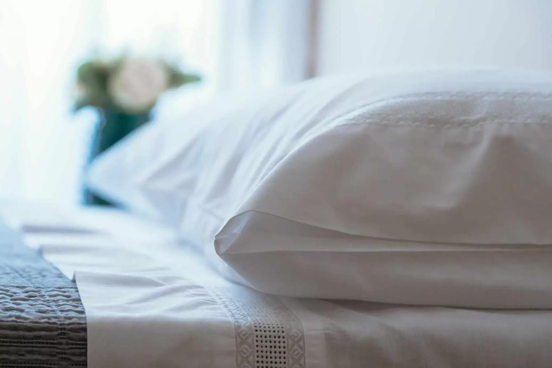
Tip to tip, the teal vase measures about 0.18 m.
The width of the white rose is 0.09 m.
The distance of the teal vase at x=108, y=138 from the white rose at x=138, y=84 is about 0.11 m.
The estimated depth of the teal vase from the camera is 1.67 m.
